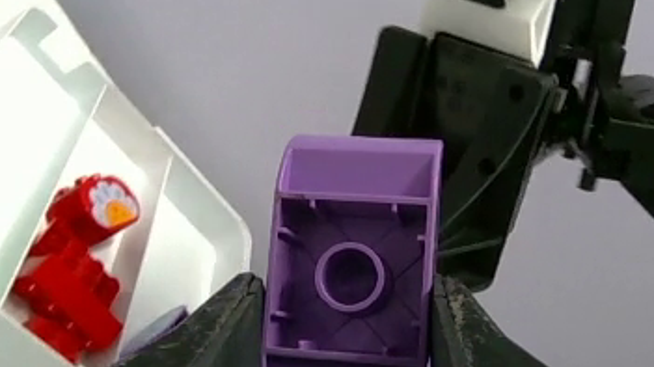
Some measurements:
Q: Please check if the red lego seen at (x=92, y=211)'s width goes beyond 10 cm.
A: no
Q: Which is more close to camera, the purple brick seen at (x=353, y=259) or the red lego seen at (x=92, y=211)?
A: the purple brick
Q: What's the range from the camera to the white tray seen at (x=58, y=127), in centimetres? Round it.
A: about 55 cm
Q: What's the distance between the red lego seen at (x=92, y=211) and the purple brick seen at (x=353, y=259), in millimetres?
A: about 385 mm
